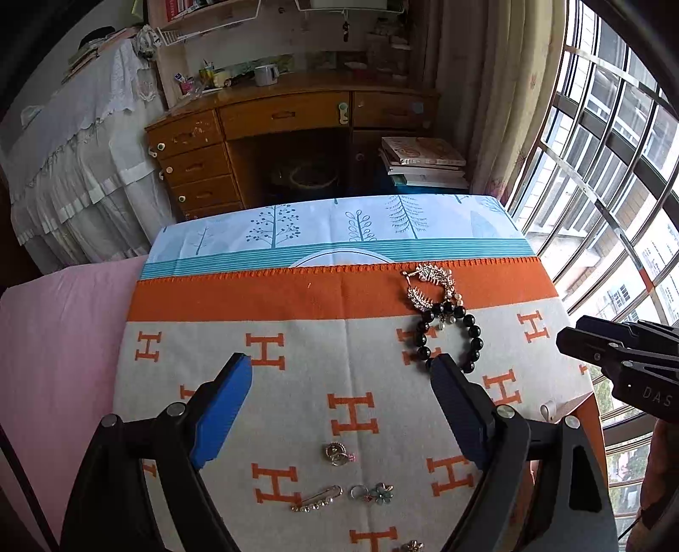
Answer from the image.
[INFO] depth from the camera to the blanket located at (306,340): 28 centimeters
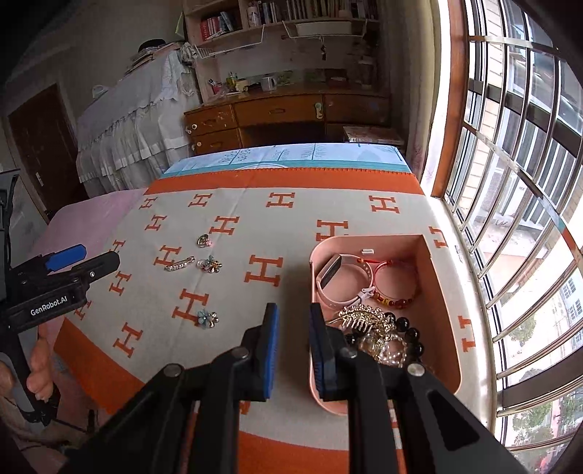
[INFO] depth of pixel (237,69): 121 centimeters
